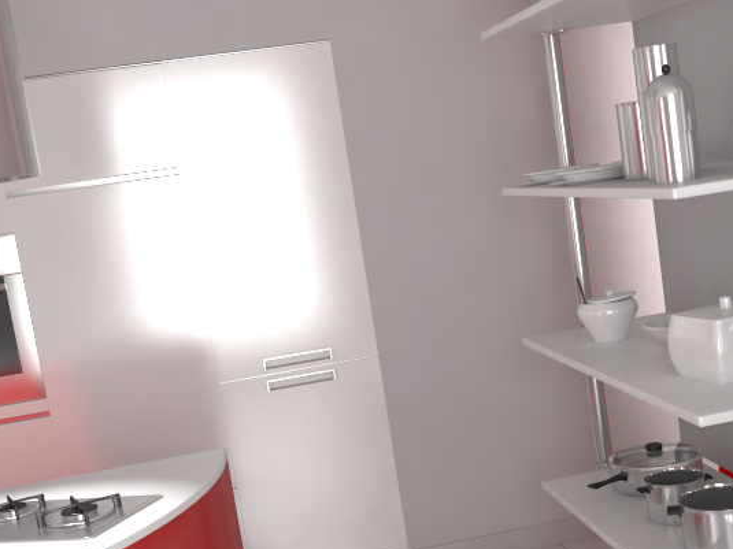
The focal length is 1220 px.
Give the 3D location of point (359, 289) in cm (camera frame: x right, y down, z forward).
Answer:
(-2, 6, 454)

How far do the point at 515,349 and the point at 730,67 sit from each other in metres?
1.52

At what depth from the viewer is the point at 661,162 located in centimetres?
282

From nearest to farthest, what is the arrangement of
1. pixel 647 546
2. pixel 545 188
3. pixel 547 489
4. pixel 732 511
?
pixel 732 511 < pixel 647 546 < pixel 545 188 < pixel 547 489

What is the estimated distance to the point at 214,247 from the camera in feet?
14.6

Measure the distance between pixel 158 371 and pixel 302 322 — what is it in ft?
1.80

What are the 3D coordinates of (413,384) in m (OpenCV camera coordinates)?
(0.18, 0.42, 4.59)

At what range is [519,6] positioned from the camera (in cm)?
455

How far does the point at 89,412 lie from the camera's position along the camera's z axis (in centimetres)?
443

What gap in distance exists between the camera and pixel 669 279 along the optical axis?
4230 mm

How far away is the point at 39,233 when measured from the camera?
172 inches

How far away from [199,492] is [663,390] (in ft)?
3.78

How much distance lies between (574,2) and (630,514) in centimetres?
153

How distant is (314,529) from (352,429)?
16.0 inches

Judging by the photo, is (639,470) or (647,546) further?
(639,470)

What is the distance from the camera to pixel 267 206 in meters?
4.47

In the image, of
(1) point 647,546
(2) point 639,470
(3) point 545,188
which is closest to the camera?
(1) point 647,546

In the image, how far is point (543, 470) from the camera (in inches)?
185

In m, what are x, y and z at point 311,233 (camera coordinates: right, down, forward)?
(-0.20, -0.15, 4.50)

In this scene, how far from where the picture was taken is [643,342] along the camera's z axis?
3.64 meters

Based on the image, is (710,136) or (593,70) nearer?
(710,136)

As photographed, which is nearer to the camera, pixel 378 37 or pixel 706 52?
pixel 706 52

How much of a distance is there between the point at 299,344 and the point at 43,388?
92cm
